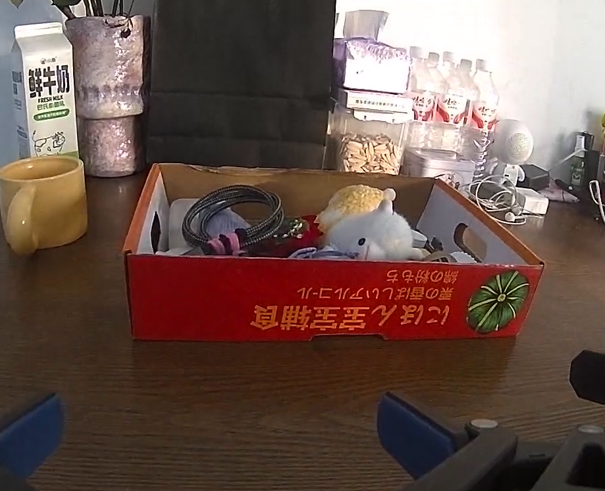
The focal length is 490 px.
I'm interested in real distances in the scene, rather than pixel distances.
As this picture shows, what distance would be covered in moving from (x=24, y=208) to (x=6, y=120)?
447 millimetres

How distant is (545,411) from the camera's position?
317mm

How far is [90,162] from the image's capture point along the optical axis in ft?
2.210

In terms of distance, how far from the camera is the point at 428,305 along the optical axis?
0.365 meters

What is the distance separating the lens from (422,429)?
113 mm

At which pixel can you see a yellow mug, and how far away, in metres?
(43, 212), 0.434 metres

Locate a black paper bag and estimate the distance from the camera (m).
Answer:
[242,58], 0.647 m

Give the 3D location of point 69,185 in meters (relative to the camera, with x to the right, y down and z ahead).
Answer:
(-0.231, -0.063, 0.451)

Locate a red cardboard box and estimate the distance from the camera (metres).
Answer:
[322, 306], 0.348 metres

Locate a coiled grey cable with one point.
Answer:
[231,217]

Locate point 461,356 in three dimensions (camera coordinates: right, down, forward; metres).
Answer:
(0.127, 0.084, 0.367)

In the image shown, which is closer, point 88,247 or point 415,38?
point 88,247

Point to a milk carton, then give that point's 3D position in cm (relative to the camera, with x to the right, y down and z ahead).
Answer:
[47, 98], at (-32.8, -20.1, 56.6)

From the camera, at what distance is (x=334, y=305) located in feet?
1.144

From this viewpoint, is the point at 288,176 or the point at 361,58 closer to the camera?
the point at 288,176

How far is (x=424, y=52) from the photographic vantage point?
756 millimetres

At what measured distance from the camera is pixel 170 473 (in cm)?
23.7

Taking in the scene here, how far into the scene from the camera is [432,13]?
2.484 ft

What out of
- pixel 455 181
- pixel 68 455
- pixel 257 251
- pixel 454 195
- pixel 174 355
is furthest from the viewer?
pixel 455 181

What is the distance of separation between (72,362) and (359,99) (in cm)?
50.4

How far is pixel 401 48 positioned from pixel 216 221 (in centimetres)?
52.4

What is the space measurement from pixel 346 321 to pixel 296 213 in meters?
0.223
